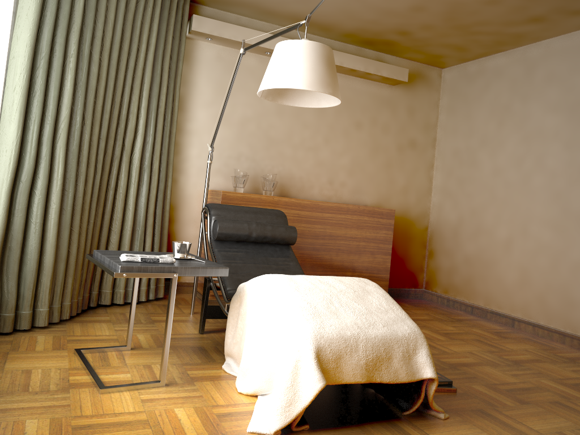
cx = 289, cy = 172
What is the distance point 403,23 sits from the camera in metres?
4.26

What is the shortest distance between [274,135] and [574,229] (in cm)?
257

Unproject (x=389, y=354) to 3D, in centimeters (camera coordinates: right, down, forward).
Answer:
(41, 74, 203)

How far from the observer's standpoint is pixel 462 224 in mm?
4918

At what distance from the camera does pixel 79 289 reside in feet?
10.5

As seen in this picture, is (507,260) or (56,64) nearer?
(56,64)

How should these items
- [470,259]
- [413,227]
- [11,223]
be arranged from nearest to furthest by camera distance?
[11,223]
[470,259]
[413,227]

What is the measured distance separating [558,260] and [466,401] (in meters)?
2.05

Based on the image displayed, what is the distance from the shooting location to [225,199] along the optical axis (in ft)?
12.9

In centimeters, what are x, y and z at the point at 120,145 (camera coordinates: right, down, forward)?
(-117, -19, 346)

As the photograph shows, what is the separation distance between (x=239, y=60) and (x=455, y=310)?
3165 millimetres

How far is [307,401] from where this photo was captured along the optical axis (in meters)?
1.84

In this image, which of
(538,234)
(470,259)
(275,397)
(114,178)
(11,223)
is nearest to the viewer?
(275,397)

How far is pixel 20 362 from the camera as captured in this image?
229 centimetres

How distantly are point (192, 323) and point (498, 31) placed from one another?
338cm

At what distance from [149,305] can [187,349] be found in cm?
106

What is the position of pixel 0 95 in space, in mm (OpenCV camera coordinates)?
(-1404, -373, 2424)

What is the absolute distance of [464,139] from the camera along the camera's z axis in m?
5.03

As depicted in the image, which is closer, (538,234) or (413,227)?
(538,234)

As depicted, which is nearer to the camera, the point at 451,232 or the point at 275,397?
the point at 275,397

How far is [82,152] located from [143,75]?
0.84 meters

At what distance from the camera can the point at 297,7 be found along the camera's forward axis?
414 cm

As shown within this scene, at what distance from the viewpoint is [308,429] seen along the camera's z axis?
192 centimetres
